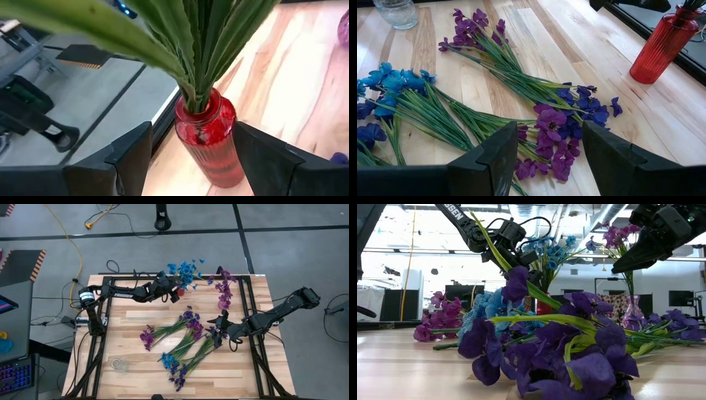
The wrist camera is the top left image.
**Roughly how much farther back than point <148, 118> is point <48, 62>? Say it as you would aloud.**
one hundred twenty centimetres

**Along the viewing direction, how far away is point <289, 102>? Say it as you would aloud.**
twenty-four centimetres

**What's the distance to point <289, 18> from the camera position? Say it as you would aloud.**
thirty-six centimetres

